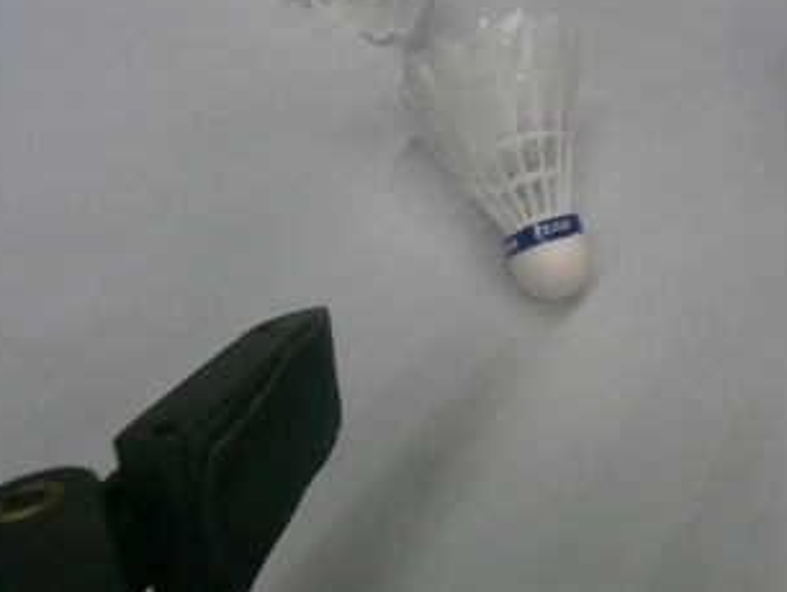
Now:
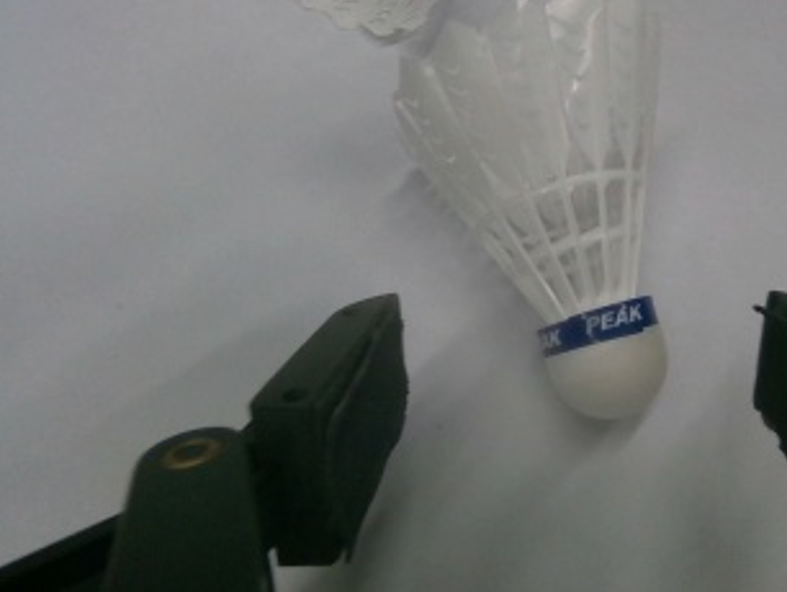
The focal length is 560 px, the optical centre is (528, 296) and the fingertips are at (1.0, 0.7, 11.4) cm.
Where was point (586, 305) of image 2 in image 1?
[534, 219]
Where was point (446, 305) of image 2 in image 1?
[438, 234]
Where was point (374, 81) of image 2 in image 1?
[378, 73]
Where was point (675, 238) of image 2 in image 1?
[602, 182]
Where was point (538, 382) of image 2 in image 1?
[506, 280]
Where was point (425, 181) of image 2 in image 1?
[421, 145]
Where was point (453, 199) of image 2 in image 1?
[442, 156]
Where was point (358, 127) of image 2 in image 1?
[368, 109]
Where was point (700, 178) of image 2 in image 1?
[622, 140]
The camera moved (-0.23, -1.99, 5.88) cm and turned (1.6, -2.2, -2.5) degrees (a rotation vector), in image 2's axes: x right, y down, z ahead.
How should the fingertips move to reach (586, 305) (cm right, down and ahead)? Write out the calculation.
Same point in image 1: (534, 219)
Lens distortion: small
Without the rotation = (534, 219) rotated by (-1.6, 2.2, 2.5) degrees = (558, 236)
Disparity in y = 236 - 305 = -69 px
Pixels from centre = 236 - 296 = -60 px
Depth = (focal length × move down - pixels from centre × move ahead) / disparity = (560 × (-1.99) - (-60) × 5.88) / (-69) = (-1114.4 - (-352.8)) / (-69) = -761.6 / (-69) = 11.0 cm
Right of the camera = (x - centre x) × depth / focal length = (586 - 528) × 11.0 / 560 = 1.1 cm
Down from the camera = (y - centre y) × depth / focal length = (305 - 296) × 11.0 / 560 = 0.2 cm
From the fingertips = (right, down, depth) - fingertips = (1.1, 0.2, 11.0) - (1.0, 0.7, 11.4) = (0.1, -0.5, -0.4) cm
Between the fingers? yes
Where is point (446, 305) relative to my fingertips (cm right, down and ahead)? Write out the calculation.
Same point in image 1: (438, 234)
Lens distortion: small
Without the rotation = (438, 234) rotated by (-1.6, 2.2, 2.5) degrees = (463, 247)
Disparity in y = 247 - 305 = -58 px
Pixels from centre = 247 - 296 = -49 px
Depth = (focal length × move down - pixels from centre × move ahead) / disparity = (560 × (-1.99) - (-49) × 5.88) / (-58) = (-1114.4 - (-288.12)) / (-58) = -826.28 / (-58) = 14.2 cm
Right of the camera = (x - centre x) × depth / focal length = (446 - 528) × 14.2 / 560 = -2.1 cm
Down from the camera = (y - centre y) × depth / focal length = (305 - 296) × 14.2 / 560 = 0.2 cm
From the fingertips = (right, down, depth) - fingertips = (-2.1, 0.2, 14.2) - (1.0, 0.7, 11.4) = (-3.1, -0.5, 2.8) cm
Between the fingers? no
